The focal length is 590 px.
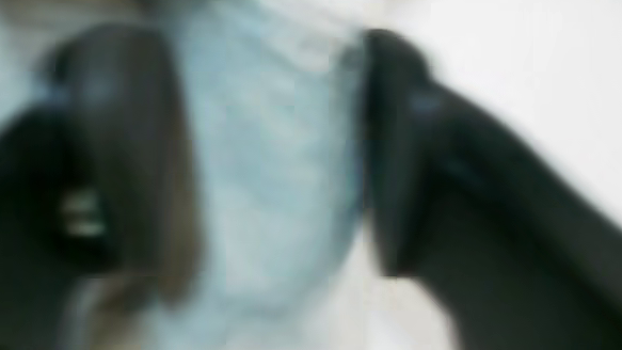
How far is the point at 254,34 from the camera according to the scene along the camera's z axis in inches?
4.15

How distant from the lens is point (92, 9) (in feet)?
0.341

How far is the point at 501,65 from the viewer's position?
136mm

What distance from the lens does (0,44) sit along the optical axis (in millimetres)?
102

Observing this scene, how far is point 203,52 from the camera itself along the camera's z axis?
0.345 feet

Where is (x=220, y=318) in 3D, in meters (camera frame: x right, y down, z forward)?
(-0.018, 0.027, 0.113)

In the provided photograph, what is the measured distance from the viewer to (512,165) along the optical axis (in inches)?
3.02

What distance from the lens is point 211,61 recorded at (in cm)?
10.6

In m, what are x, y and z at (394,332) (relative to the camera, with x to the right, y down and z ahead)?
(0.017, 0.033, 0.129)

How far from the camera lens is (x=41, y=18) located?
0.338 ft

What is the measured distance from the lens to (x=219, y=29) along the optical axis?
0.345 ft

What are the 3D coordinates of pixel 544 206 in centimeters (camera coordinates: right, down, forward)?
(2.7, 0.3, 7.0)
